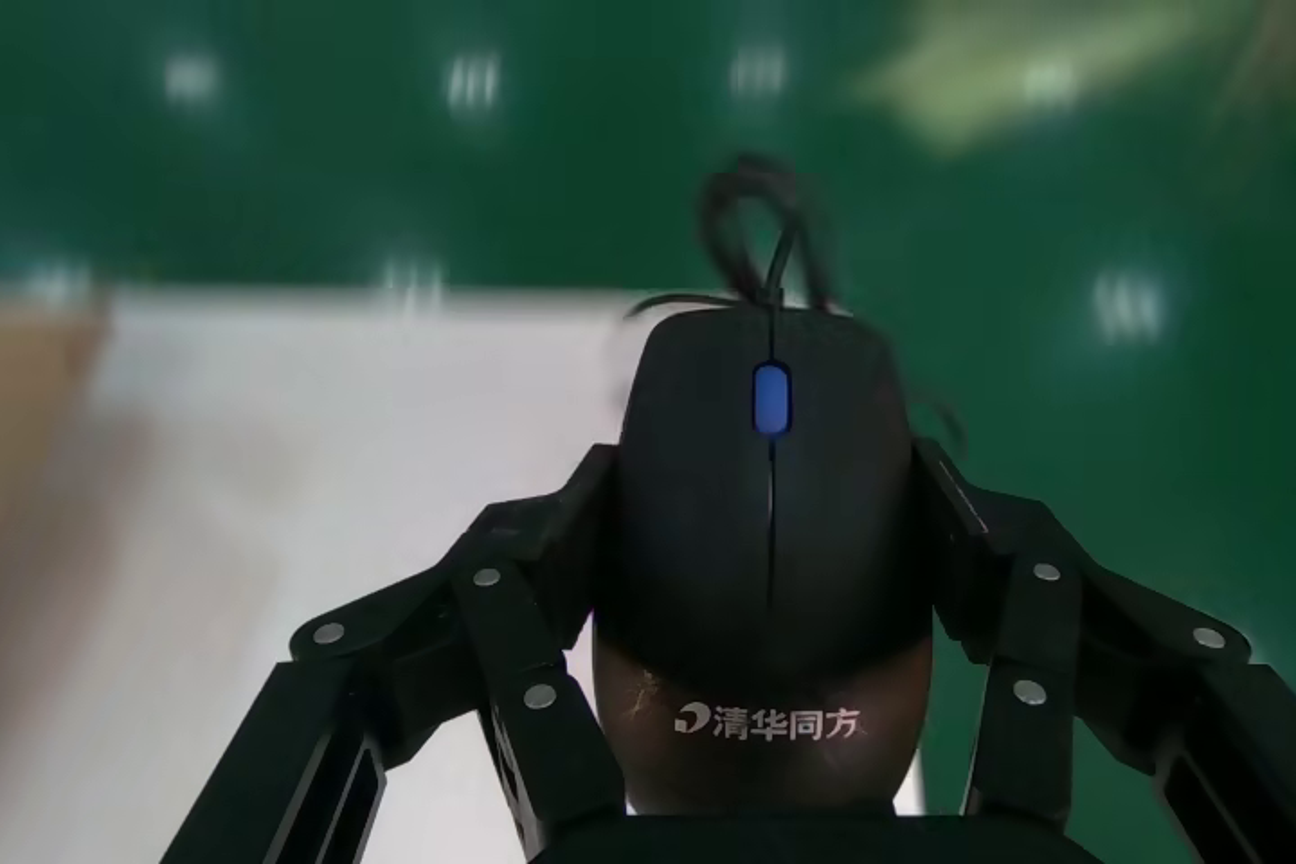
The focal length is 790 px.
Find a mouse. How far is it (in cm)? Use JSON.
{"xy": [760, 603], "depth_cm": 12.3}
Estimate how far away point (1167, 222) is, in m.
0.409
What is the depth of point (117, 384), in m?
0.383
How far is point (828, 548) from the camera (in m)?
0.127
